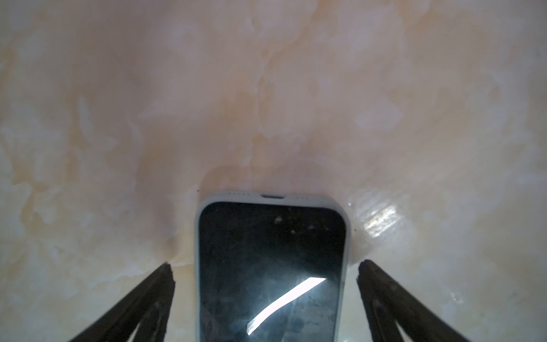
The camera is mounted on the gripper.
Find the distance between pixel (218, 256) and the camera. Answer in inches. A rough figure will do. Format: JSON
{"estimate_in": 4}
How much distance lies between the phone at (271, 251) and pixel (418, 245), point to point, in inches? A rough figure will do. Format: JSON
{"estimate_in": 3}
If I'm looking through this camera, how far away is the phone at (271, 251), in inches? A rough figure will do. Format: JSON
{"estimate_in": 4}
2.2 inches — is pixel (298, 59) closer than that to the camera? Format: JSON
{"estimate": false}
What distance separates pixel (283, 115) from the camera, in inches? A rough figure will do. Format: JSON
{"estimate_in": 4}
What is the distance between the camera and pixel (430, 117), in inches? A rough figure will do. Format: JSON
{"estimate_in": 3}
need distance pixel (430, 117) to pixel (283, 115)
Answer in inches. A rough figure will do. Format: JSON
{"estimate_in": 3}
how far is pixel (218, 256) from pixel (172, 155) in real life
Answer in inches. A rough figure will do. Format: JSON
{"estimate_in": 2}
